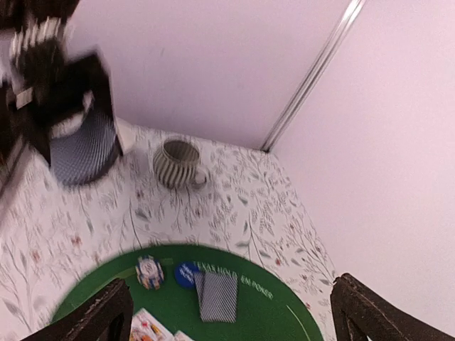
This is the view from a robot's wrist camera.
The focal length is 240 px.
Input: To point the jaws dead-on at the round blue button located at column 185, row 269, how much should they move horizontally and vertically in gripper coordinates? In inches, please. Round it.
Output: It's 3in left and 9in down in the gripper's frame.
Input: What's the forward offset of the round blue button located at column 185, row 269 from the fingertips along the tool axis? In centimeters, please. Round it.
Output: 21cm ahead.
